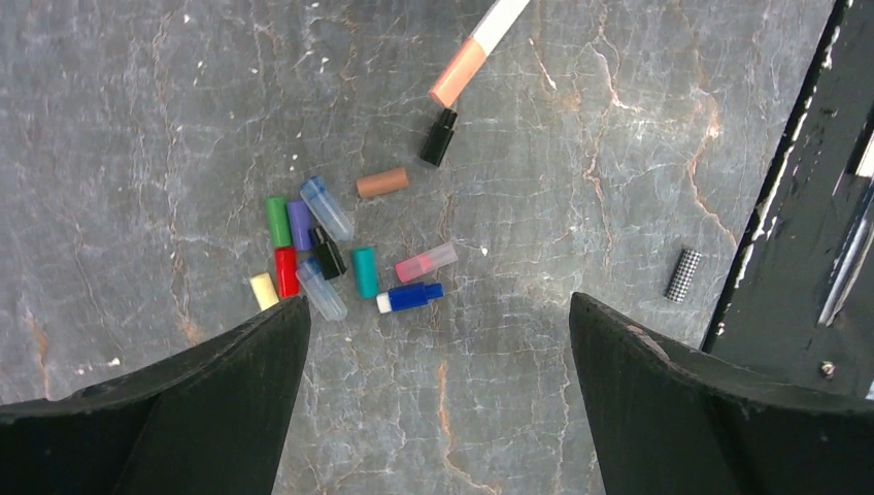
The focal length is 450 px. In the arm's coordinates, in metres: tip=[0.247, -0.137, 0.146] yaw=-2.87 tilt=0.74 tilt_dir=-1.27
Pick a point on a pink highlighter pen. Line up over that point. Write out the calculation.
Pink highlighter pen: at (435, 258)
Where the gripper would land: (444, 249)
Error right in the image ≈ -0.006 m
Error up in the image ≈ -0.006 m
Image right, in the arm's axes = (cos(yaw), sin(yaw)) = (cos(-2.87), sin(-2.87)) = (-0.963, -0.268)
Image up, in the arm's axes = (-sin(yaw), cos(yaw)) = (0.268, -0.963)
Move = error right × image right + error up × image up = -0.006 × (-0.963, -0.268) + (-0.006) × (0.268, -0.963) = (0.004, 0.007) m
Target = tip + move = (0.247, -0.137) + (0.004, 0.007) = (0.251, -0.130) m
Length of the move = √(0.004² + 0.007²) = 0.008 m
Lined up already (within 0.02 m)? 0.008 < 0.02, so yes
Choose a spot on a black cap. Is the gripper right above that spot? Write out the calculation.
Black cap: at (441, 133)
Where the gripper would land: (444, 249)
Error right in the image ≈ -0.001 m
Error up in the image ≈ 0.070 m
Image right, in the arm's axes = (cos(yaw), sin(yaw)) = (cos(-2.87), sin(-2.87)) = (-0.963, -0.268)
Image up, in the arm's axes = (-sin(yaw), cos(yaw)) = (0.268, -0.963)
Move = error right × image right + error up × image up = -0.001 × (-0.963, -0.268) + 0.070 × (0.268, -0.963) = (0.020, -0.067) m
Target = tip + move = (0.247, -0.137) + (0.020, -0.067) = (0.267, -0.204) m
Length of the move = √(0.020² + (-0.067)²) = 0.070 m
Lined up (within 0.02 m)? 0.070 ≥ 0.02, so no
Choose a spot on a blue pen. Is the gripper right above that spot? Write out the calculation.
Blue pen: at (410, 296)
Where the gripper would land: (444, 249)
Error right in the image ≈ -0.021 m
Error up in the image ≈ -0.030 m
Image right, in the arm's axes = (cos(yaw), sin(yaw)) = (cos(-2.87), sin(-2.87)) = (-0.963, -0.268)
Image up, in the arm's axes = (-sin(yaw), cos(yaw)) = (0.268, -0.963)
Move = error right × image right + error up × image up = -0.021 × (-0.963, -0.268) + (-0.030) × (0.268, -0.963) = (0.012, 0.035) m
Target = tip + move = (0.247, -0.137) + (0.012, 0.035) = (0.259, -0.102) m
Length of the move = √(0.012² + 0.035²) = 0.037 m
Lined up (within 0.02 m)? 0.037 ≥ 0.02, so no
